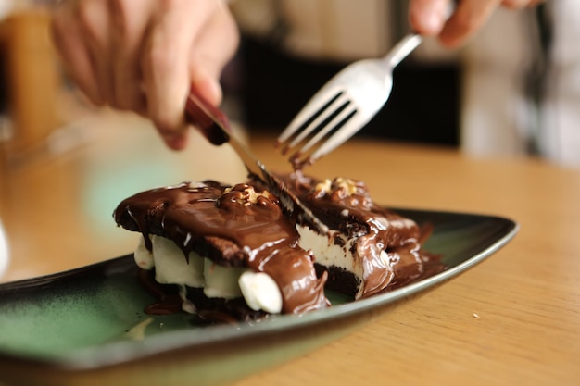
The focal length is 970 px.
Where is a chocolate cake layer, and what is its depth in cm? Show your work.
Position in the image: (229, 233)
Opposite edges: (136, 194), (325, 278)
Apparent span = sqrt((325 - 136)^2 + (278 - 194)^2) = 207 px
True span: about 8.0 cm
Depth = focal length * true span / apparent span = 970 * 8.0 / 207 = 37.5 cm
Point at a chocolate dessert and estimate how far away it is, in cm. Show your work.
Position in the image: (267, 247)
Opposite edges: (117, 222), (436, 258)
Apparent span = sqrt((436 - 117)^2 + (258 - 222)^2) = 321 px
True span: about 13.2 cm
Depth = focal length * true span / apparent span = 970 * 13.2 / 321 = 39.9 cm
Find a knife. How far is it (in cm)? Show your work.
Position in the image: (252, 164)
Opposite edges: (187, 97), (328, 232)
Apparent span = sqrt((328 - 187)^2 + (232 - 97)^2) = 195 px
True span: about 9.4 cm
Depth = focal length * true span / apparent span = 970 * 9.4 / 195 = 46.8 cm
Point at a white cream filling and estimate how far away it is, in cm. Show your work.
Position in the image: (207, 276)
Opposite edges: (134, 252), (281, 302)
Apparent span = sqrt((281 - 134)^2 + (302 - 252)^2) = 155 px
True span: about 6.2 cm
Depth = focal length * true span / apparent span = 970 * 6.2 / 155 = 38.8 cm
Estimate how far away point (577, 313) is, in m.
0.396
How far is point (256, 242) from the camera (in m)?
0.366
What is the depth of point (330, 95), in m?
0.494
